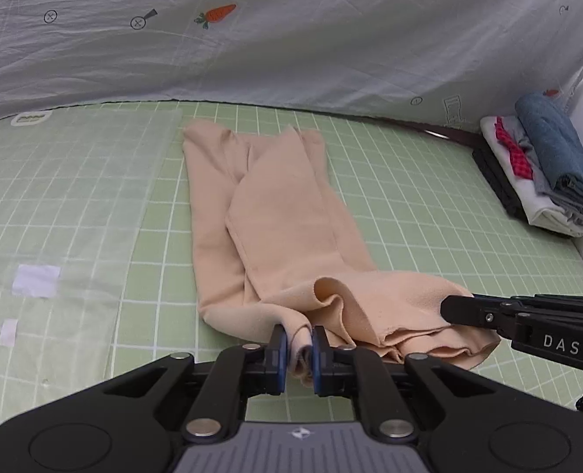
From the lens, the spot at pixel column 479, row 179 is about 64.8 cm away.
The distance from the camera to the spot at pixel column 64, row 170 is 35.8 cm.
Seen from the camera, of the spot at pixel column 105, row 301 and the spot at pixel column 261, row 67 the further one is the spot at pixel column 261, row 67.
Measured from the camera, the spot at pixel column 432, row 307 is 18.6 cm away.
The 3D distance between the spot at pixel column 105, row 301 and the spot at pixel column 432, row 307 comes to 25.7 cm.
Measured in 3D, the distance from the spot at pixel column 64, row 170 to the spot at pixel column 265, row 209 is 28.3 cm.
The spot at pixel column 142, row 361 has a depth from the camera of 21.9 cm.
